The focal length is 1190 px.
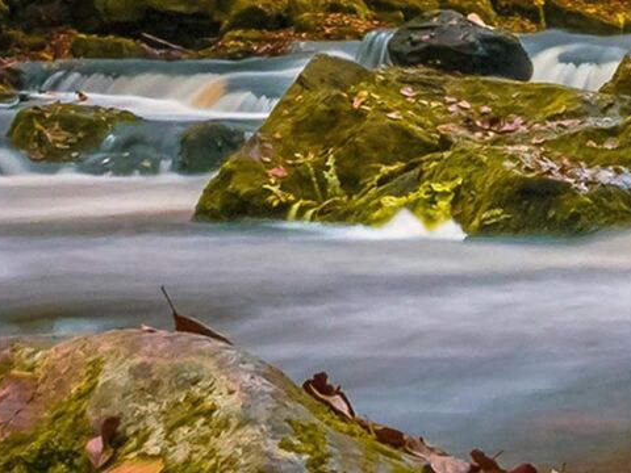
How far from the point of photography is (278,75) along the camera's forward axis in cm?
1460

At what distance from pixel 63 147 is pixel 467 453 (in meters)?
8.29

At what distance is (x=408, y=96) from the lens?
8632 millimetres

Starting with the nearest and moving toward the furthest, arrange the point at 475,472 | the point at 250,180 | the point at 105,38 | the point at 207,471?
the point at 207,471 → the point at 475,472 → the point at 250,180 → the point at 105,38

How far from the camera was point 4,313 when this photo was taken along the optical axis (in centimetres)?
540

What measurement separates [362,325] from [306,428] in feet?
9.73

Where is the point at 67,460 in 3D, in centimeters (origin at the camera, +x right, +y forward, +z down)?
(-46, 219, 41)

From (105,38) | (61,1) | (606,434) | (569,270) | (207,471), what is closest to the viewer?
(207,471)

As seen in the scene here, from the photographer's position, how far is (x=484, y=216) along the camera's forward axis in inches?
263

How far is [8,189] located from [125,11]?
11.1 metres

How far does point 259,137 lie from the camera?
7.96 meters

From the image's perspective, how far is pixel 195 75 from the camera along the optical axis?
595 inches

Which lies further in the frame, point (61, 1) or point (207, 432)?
point (61, 1)

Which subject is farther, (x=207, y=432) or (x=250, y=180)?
(x=250, y=180)

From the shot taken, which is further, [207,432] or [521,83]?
[521,83]

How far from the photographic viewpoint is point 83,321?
5.19 metres

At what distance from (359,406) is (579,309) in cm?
179

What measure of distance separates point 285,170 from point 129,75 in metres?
8.52

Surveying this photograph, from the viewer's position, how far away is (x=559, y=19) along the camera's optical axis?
22.4 metres

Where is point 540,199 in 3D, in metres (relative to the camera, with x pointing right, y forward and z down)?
(1.26, 6.67, -0.21)

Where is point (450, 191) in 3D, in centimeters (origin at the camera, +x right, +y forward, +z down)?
(78, 689, -26)

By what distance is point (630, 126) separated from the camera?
741 centimetres

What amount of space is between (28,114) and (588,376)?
28.0ft
